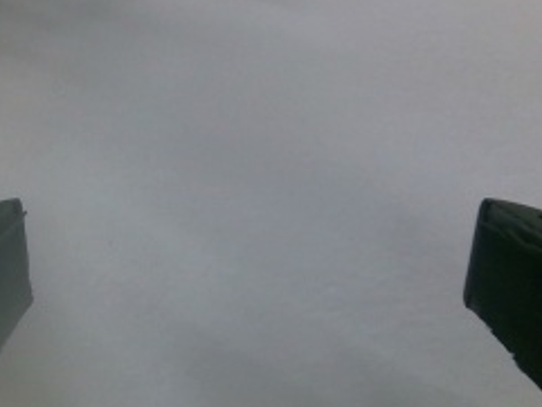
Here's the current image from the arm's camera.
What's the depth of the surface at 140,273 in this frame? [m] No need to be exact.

0.14 metres

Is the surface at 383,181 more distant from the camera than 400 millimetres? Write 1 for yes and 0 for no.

0

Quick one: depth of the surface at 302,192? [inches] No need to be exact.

6 inches

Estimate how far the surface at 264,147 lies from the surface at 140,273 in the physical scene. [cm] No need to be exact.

6 centimetres

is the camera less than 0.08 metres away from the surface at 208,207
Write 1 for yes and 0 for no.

0

